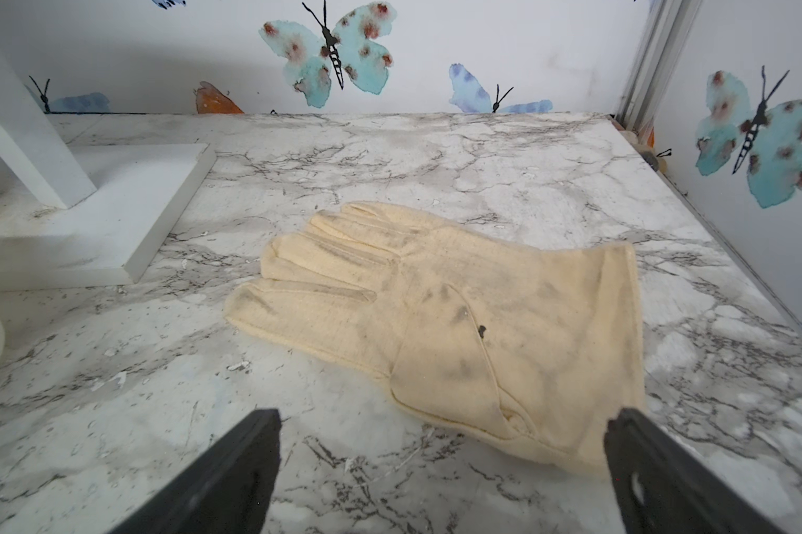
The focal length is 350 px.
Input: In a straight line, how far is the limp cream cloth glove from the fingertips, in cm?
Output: 11.3cm
